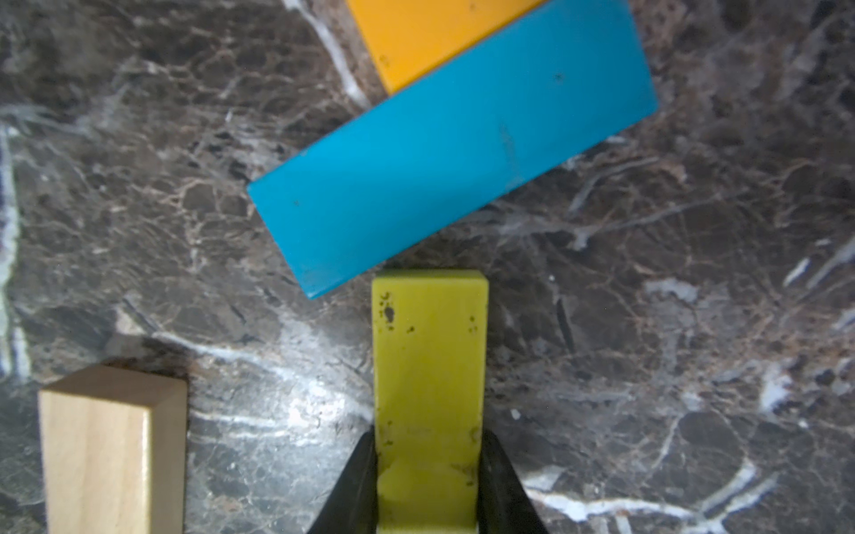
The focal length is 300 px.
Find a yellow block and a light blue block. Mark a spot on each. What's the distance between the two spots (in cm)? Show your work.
Yellow block: pixel (429, 306), depth ≈ 7.2 cm
Light blue block: pixel (550, 86), depth ≈ 6.6 cm
Gap in the image plane ≈ 5.3 cm
Depth gap = 7.2 - 6.6 = 0.6 cm
Straight-line distance = √(gap in the image plane² + depth gap²) = √(5.3² + 0.6²) = 5.3 cm
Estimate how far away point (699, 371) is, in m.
0.09
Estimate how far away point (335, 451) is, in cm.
9.8
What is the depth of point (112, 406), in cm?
8.0
